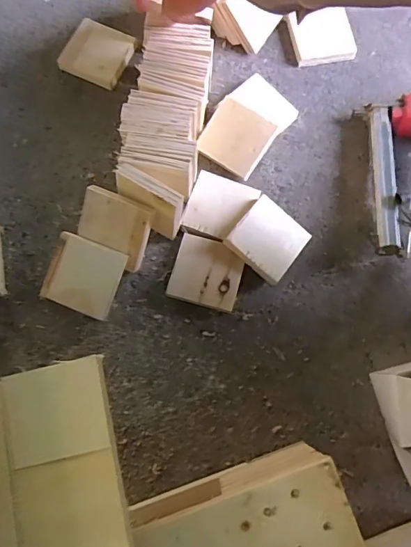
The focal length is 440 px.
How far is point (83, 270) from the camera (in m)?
0.467
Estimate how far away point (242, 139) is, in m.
0.507
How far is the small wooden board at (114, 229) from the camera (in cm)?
46.9
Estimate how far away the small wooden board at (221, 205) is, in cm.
49.7
